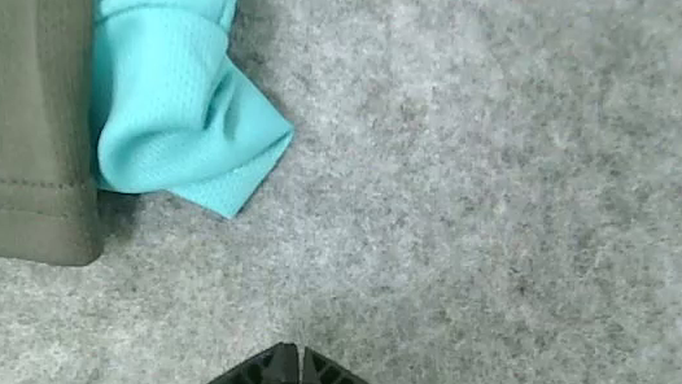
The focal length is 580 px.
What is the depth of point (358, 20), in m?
0.145
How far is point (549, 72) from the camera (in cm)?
14.4
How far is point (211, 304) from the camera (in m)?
0.137
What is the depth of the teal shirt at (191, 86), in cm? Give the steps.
True size ≈ 3.4 cm
Opposite edges: (90, 86), (254, 86)
Apparent size = 254 - 90 = 164 px
Distance = focal length × true size / apparent size = 580 × 3.4 / 164 = 12.0 cm
